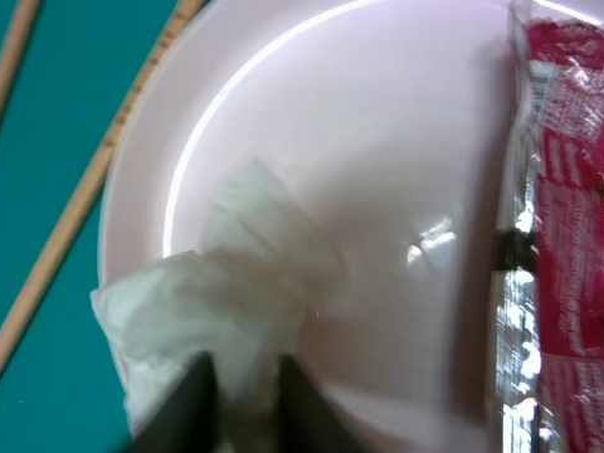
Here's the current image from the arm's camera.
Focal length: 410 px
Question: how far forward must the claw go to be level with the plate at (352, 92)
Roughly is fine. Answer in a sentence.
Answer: The plate is 6 centimetres ahead.

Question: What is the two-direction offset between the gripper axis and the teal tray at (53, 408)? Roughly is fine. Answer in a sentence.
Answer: Move 7 centimetres to the left and 5 centimetres down.

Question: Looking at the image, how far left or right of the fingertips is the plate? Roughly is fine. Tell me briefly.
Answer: Roughly 3 centimetres to the right for the plate.

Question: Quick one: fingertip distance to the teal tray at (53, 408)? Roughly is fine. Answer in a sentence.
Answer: The gap is 10 centimetres.

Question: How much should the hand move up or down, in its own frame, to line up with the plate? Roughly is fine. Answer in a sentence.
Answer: You need 6 centimetres up.

